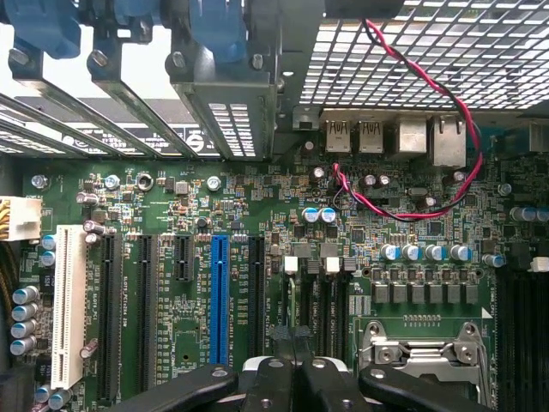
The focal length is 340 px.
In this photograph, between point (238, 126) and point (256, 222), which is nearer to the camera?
point (238, 126)

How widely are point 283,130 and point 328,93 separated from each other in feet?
0.132

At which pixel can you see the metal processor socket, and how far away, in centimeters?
[420,352], 18.9 centimeters

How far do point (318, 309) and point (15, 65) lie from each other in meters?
0.169

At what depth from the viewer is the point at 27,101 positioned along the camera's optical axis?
19.6 cm

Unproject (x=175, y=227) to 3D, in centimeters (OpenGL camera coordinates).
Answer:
(-5.7, -1.0, -19.5)

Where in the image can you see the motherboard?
(171, 196)

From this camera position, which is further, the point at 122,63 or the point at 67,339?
the point at 67,339

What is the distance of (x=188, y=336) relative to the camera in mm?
192

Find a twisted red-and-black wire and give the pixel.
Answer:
[478,154]

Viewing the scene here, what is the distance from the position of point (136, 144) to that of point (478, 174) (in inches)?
7.56

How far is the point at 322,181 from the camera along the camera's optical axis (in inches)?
7.77

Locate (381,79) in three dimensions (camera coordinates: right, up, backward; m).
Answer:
(0.042, 0.051, -0.131)

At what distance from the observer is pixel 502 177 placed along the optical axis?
20.0 cm

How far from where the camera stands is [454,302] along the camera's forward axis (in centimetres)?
19.0

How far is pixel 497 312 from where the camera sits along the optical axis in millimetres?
196

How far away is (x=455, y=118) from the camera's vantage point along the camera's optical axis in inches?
6.64

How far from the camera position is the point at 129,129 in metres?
0.197

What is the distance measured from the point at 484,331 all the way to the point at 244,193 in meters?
0.162

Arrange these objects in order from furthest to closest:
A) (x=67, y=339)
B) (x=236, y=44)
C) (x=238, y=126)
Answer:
(x=67, y=339) → (x=238, y=126) → (x=236, y=44)
